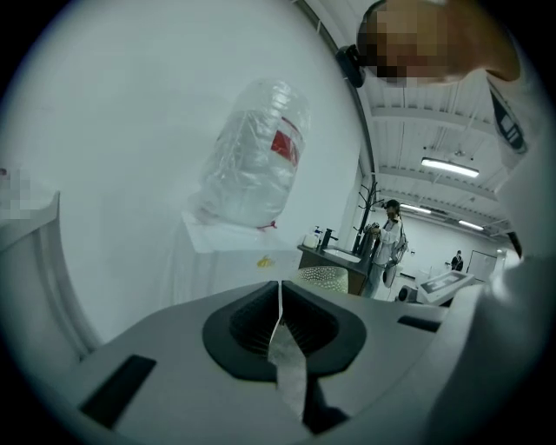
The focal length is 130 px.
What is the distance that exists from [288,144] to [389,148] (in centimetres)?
319.7

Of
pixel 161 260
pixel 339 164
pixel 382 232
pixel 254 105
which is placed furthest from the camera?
pixel 382 232

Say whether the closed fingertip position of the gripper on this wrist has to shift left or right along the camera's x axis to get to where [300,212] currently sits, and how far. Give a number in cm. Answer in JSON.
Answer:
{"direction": "right", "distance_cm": 13.4}

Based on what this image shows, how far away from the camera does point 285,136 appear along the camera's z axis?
285 mm

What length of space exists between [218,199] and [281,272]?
0.770 feet

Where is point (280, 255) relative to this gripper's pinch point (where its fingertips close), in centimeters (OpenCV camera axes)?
(-0.5, 2.9, 19.7)

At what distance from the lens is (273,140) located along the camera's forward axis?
27.2 centimetres

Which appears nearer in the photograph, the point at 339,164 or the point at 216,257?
the point at 216,257

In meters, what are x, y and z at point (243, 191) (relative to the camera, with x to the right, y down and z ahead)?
(-0.078, -0.066, 0.280)

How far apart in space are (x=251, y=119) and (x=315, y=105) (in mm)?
818

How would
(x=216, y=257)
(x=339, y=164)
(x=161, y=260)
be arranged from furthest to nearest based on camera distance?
(x=339, y=164) > (x=161, y=260) > (x=216, y=257)

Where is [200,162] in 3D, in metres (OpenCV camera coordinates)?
(-0.256, -0.190, 0.368)

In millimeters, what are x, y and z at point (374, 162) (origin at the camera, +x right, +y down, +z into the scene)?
(2220, -1378, 2490)

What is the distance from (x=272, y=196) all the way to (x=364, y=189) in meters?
3.79

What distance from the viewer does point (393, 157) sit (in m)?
2.29

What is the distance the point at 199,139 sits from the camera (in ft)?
1.12

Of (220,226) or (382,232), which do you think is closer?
(220,226)

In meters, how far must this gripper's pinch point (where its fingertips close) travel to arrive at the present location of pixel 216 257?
0.14

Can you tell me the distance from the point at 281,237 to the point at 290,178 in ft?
1.65

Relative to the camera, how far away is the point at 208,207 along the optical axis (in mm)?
290

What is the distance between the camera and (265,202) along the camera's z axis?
31.6 cm

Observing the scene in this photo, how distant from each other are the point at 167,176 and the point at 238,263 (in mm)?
341

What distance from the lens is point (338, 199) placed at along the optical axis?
138.9cm

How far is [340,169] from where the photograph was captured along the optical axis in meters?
1.27

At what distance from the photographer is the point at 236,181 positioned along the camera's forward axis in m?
0.27

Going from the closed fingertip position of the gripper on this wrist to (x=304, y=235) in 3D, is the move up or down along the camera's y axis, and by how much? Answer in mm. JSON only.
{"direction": "down", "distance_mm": 60}

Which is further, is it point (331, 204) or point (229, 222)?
point (331, 204)
